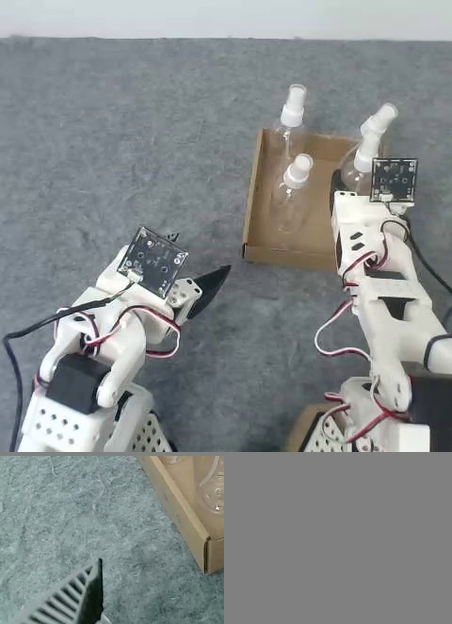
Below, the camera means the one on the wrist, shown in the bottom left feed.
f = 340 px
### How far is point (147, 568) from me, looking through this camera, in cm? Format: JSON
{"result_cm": 26.5}

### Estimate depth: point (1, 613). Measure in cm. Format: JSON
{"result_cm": 28.0}

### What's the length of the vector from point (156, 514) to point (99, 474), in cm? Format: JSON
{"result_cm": 7.7}

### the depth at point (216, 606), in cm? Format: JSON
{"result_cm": 23.8}

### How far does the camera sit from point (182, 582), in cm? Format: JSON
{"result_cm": 25.3}

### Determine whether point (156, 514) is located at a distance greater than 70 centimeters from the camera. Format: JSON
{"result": false}

